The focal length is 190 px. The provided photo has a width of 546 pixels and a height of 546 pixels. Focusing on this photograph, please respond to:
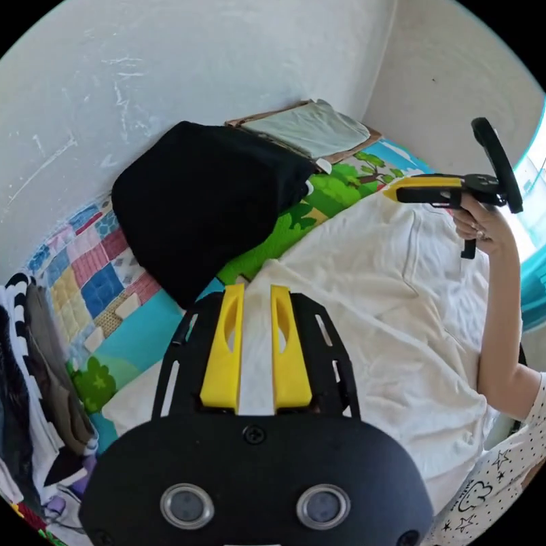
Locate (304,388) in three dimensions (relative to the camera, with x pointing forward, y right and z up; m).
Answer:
(0.062, 0.012, -0.042)

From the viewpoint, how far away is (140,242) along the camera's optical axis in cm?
24.4

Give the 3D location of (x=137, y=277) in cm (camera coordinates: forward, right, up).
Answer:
(24.5, -20.5, -0.5)

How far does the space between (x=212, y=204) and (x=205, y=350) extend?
0.203 meters

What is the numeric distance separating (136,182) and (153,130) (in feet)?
0.517

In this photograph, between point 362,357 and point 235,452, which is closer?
point 235,452

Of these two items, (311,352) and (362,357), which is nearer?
(311,352)

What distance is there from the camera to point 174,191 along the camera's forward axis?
9.94 inches

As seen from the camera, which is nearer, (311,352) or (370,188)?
(311,352)

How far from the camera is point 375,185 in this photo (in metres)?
0.380

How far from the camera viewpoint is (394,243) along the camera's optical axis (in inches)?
11.30

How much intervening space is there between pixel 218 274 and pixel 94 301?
0.703ft

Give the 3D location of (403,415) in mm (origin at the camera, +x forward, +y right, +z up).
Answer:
(164, 166, -171)

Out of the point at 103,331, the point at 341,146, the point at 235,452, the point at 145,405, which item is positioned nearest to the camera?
the point at 235,452

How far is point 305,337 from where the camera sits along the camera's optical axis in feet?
0.272

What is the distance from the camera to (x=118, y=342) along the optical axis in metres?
0.196

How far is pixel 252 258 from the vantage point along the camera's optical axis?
0.270 m

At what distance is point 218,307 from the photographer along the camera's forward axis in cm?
9.7

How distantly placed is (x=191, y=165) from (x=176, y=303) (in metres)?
0.222

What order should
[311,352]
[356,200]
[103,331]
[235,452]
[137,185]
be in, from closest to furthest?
1. [235,452]
2. [311,352]
3. [103,331]
4. [137,185]
5. [356,200]

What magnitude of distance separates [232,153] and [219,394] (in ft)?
1.013

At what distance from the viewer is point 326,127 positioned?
488 mm

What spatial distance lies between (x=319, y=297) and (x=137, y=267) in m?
0.270
